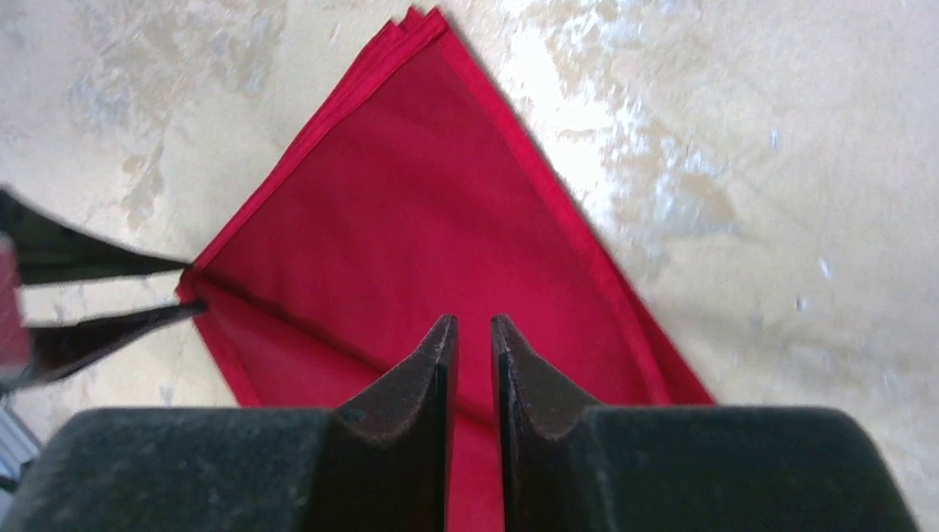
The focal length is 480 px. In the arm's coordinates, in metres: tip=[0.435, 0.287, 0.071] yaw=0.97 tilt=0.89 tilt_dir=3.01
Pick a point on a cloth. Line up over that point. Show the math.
Cloth: pixel (409, 222)
Spot straight below the gripper: (538, 296)
Gap right in the picture ~ -0.064 m
Gap up in the picture ~ 0.029 m
Picture right, in the arm's axes = (cos(yaw), sin(yaw)) = (cos(0.97), sin(0.97)) = (0.565, 0.825)
Picture up, in the arm's axes = (-sin(yaw), cos(yaw)) = (-0.825, 0.565)
Move = gap right * picture right + gap up * picture up = -0.064 * (0.565, 0.825) + 0.029 * (-0.825, 0.565) = (-0.060, -0.036) m
Goal = tip + move = (0.435, 0.287) + (-0.060, -0.036) = (0.375, 0.251) m
Distance to move = sqrt((-0.060)**2 + (-0.036)**2) = 0.070 m
Lined up to begin with (within 0.02 m)? 0.070 >= 0.02, so no
